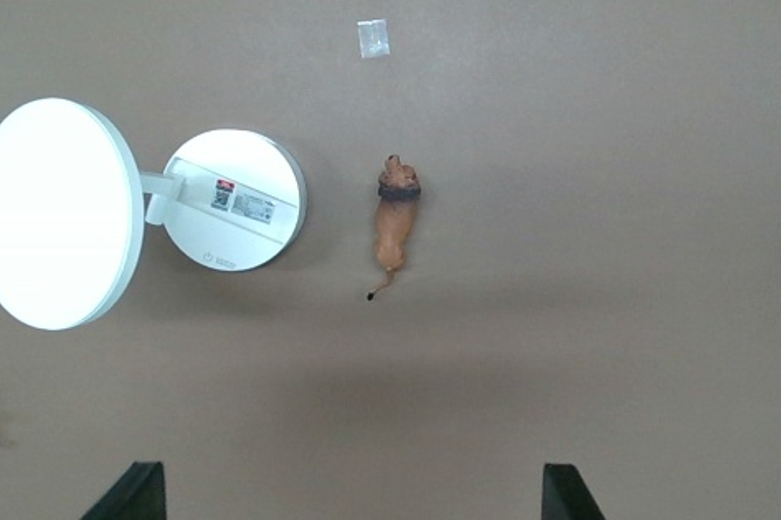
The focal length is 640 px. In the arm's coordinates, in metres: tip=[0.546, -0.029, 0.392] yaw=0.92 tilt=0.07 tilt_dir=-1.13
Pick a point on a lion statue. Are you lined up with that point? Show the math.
Lion statue: at (393, 222)
Where the gripper would land: (398, 247)
Error right in the image ≈ -0.003 m
Error up in the image ≈ 0.023 m
Image right, in the arm's axes = (cos(yaw), sin(yaw)) = (cos(0.92), sin(0.92)) = (0.606, 0.796)
Image up, in the arm's axes = (-sin(yaw), cos(yaw)) = (-0.796, 0.606)
Move = error right · image right + error up · image up = -0.003 · (0.606, 0.796) + 0.023 · (-0.796, 0.606) = (-0.020, 0.012) m
Target = tip + move = (0.546, -0.029) + (-0.020, 0.012) = (0.526, -0.017) m
Length of the move = √((-0.020)² + 0.012²) = 0.023 m
Lined up (within 0.02 m)? 0.023 ≥ 0.02, so no
